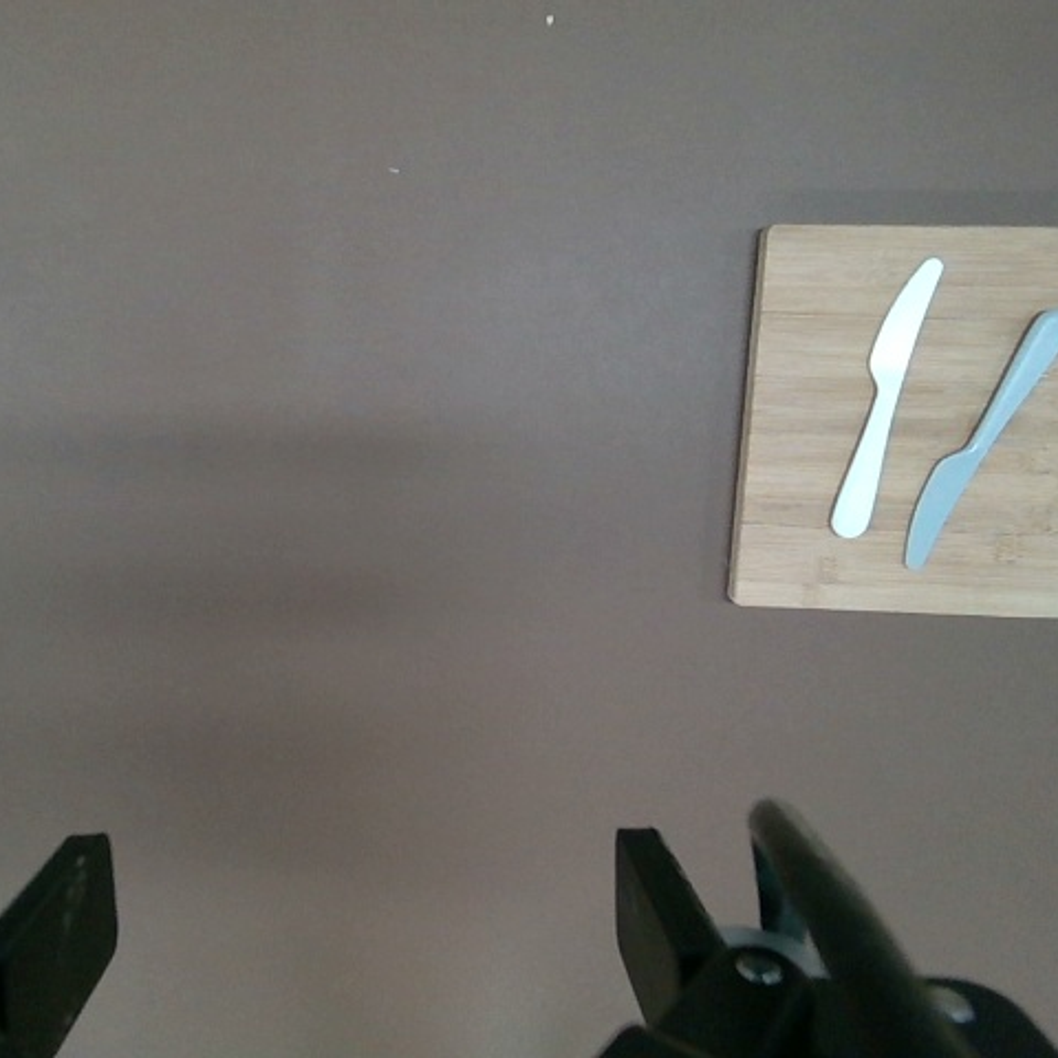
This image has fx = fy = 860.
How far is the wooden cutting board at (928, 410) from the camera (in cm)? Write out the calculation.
Physical span ≈ 23.8 cm
Edge pixels: (924, 612), (933, 228)
Apparent span = √((933 - 924)² + (612 - 228)²) = 384 px
Distance from the camera = focal length × physical span / apparent span = 860 × 23.8 / 384 = 53.3 cm
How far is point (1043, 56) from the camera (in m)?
0.50
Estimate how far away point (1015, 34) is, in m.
0.49
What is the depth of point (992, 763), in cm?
57.7
